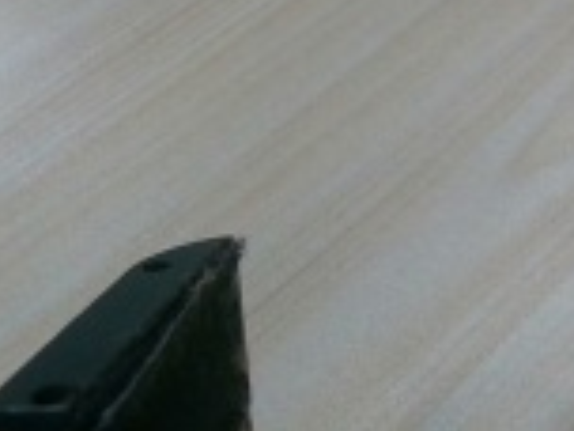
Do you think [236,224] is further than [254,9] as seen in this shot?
No

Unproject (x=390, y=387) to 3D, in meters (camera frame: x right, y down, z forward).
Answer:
(0.017, 0.028, 0.134)

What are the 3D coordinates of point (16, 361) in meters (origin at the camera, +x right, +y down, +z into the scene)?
(-0.044, 0.025, 0.153)

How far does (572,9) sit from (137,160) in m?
0.095

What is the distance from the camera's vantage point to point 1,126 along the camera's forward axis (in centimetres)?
18.4

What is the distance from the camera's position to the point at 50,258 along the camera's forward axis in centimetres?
16.3

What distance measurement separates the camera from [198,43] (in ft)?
0.607

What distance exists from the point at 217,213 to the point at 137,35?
5.2 cm

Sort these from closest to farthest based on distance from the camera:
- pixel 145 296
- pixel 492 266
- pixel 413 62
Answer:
pixel 145 296, pixel 492 266, pixel 413 62

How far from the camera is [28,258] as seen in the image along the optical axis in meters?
0.164

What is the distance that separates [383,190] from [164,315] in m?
0.078

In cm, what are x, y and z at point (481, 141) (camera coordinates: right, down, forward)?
(3.8, -1.4, 15.6)

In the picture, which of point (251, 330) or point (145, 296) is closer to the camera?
point (145, 296)

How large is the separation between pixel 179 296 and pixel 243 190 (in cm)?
7.6

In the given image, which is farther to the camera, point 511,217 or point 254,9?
point 254,9

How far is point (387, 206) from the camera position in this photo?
153mm

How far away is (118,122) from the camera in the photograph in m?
0.178

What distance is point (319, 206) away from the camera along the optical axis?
156 mm

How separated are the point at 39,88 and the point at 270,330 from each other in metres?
0.078

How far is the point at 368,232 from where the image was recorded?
0.151m

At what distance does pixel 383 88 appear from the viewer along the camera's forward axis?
0.168 m

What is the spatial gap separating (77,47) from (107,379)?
13.1cm

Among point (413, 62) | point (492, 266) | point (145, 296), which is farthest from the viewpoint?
point (413, 62)
